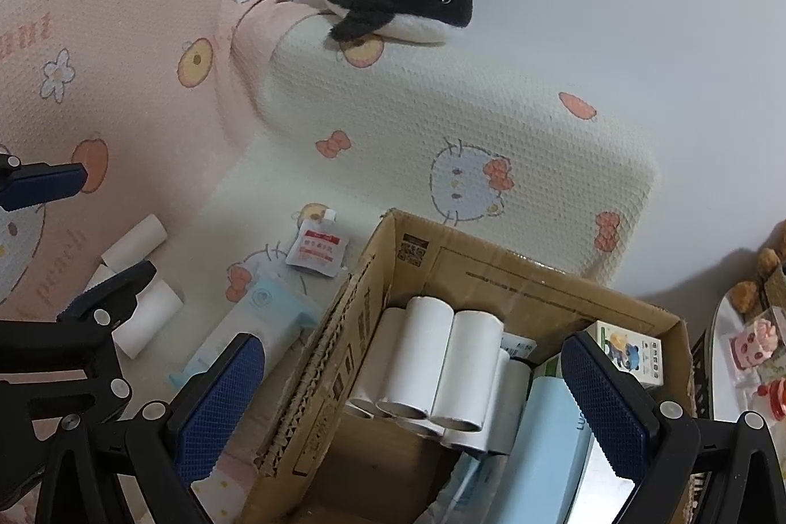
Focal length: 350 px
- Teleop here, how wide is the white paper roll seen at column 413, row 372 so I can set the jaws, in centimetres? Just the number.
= 4.0
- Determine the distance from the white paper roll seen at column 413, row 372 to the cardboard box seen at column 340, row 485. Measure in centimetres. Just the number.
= 15.2
